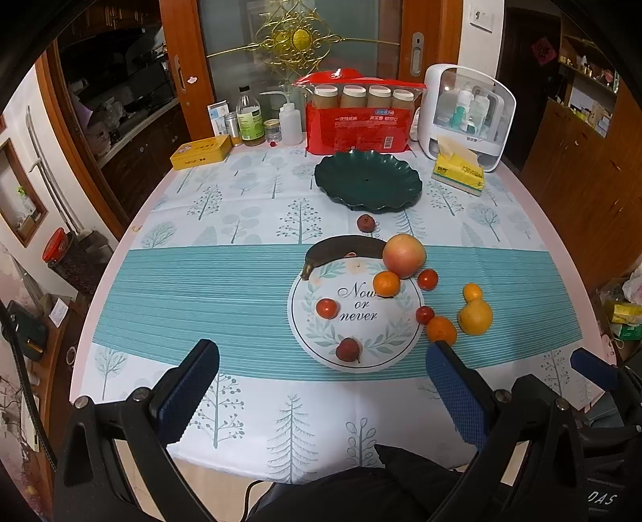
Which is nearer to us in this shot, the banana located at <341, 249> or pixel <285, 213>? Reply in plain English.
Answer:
The banana located at <341, 249> is closer.
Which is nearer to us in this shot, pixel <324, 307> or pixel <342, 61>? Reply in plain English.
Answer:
Pixel <324, 307> is closer.
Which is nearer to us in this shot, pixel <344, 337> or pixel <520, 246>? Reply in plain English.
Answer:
Pixel <344, 337> is closer.
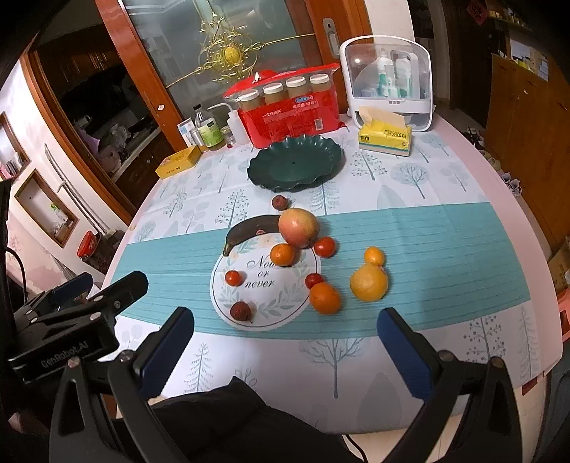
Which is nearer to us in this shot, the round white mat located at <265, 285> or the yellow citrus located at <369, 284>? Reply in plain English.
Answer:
The yellow citrus is closer.
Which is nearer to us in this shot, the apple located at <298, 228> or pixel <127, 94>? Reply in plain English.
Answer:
The apple located at <298, 228> is closer.
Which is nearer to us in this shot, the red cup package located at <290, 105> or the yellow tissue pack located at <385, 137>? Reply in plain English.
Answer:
The yellow tissue pack is closer.
